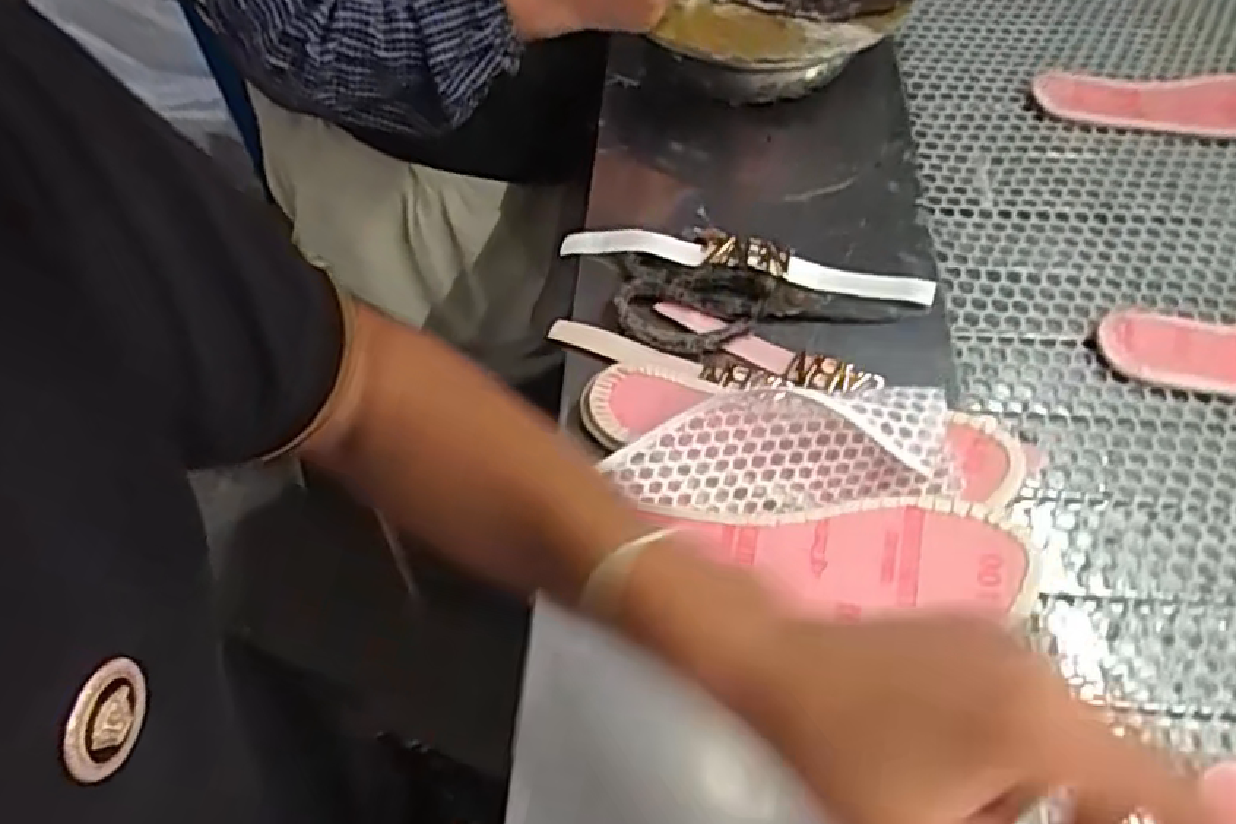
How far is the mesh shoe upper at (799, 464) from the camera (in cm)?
48.3
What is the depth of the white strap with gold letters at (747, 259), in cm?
60.2
